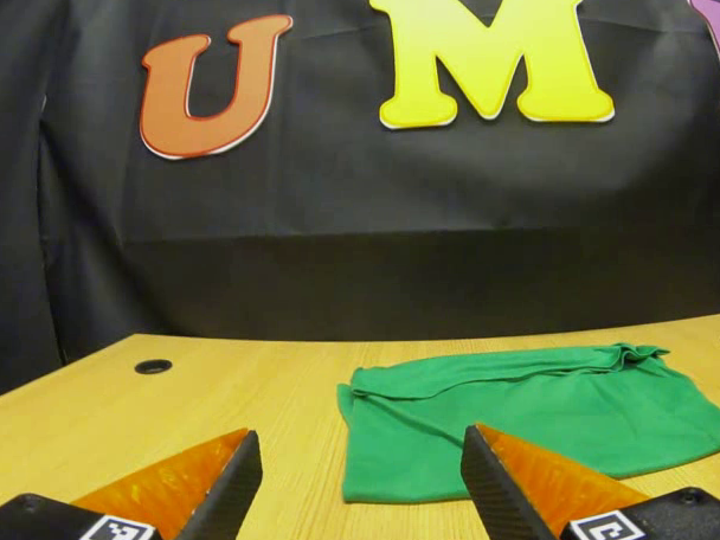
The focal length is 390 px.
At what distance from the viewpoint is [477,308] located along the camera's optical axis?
1.597 ft

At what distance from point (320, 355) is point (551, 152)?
1.404 ft

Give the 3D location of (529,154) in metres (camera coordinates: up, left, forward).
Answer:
(0.169, -0.219, 0.435)

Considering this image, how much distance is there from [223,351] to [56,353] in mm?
434

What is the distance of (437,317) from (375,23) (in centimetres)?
49.7

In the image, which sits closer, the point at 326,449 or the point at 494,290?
the point at 326,449

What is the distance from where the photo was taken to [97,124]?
1.739 feet

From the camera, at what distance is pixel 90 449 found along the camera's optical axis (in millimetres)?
241

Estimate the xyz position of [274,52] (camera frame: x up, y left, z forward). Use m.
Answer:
(0.381, 0.136, 0.490)

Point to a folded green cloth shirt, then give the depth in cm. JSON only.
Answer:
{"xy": [533, 410], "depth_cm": 29.4}

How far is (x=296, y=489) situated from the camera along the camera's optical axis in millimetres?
223

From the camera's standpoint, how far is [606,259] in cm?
44.0

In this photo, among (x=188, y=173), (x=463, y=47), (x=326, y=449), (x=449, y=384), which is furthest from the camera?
(x=188, y=173)

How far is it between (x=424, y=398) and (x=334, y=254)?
250 mm

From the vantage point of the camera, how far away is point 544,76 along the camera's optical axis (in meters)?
0.413

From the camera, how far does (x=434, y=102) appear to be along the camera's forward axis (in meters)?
0.451

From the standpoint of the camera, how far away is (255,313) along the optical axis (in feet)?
1.786

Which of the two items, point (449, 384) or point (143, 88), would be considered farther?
point (143, 88)
